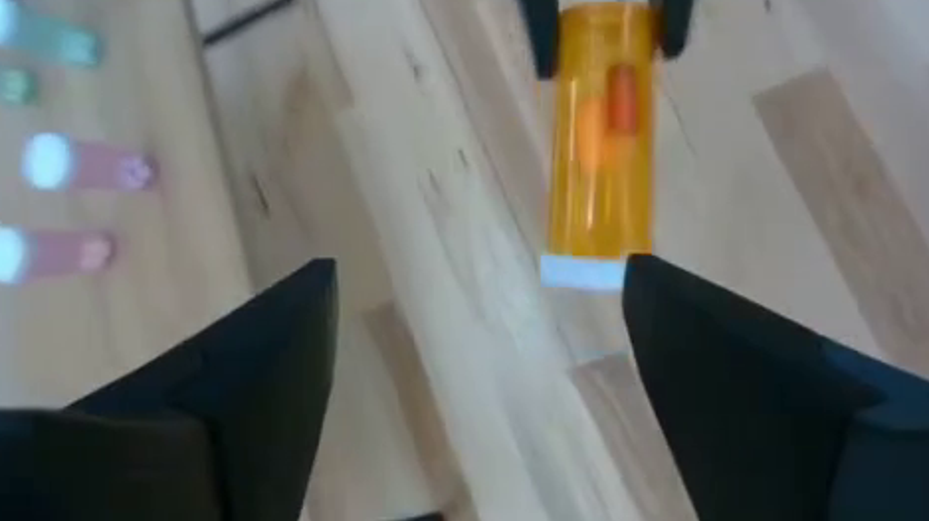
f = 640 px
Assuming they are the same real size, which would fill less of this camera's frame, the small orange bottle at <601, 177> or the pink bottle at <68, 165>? the pink bottle
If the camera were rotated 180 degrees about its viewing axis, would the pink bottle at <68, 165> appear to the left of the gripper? no
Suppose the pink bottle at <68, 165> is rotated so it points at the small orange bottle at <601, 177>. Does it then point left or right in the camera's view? right
